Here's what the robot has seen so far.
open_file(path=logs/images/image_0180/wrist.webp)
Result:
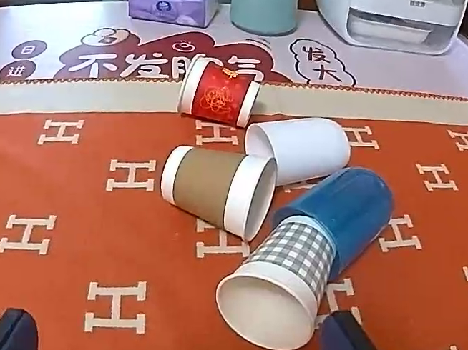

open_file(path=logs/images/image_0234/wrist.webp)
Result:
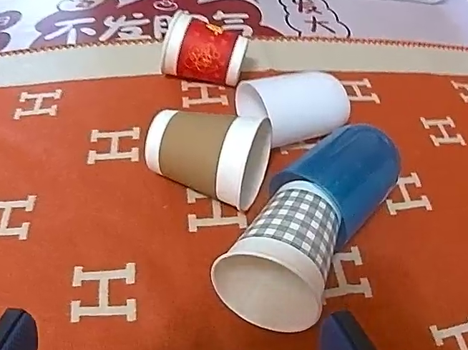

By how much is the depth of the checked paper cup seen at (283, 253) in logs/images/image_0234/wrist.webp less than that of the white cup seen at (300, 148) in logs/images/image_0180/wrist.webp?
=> 15.2 centimeters
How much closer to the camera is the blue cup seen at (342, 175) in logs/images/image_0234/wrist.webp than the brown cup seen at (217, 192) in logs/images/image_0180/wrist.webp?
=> 5.7 centimeters
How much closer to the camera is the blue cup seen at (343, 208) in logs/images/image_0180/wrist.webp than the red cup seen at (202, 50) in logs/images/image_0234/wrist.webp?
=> 8.4 centimeters
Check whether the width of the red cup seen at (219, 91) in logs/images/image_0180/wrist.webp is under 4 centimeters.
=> no
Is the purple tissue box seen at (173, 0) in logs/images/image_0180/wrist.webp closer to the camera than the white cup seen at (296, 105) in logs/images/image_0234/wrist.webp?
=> no
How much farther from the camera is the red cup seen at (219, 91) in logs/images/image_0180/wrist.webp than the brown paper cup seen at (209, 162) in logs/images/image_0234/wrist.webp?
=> 14.4 centimeters
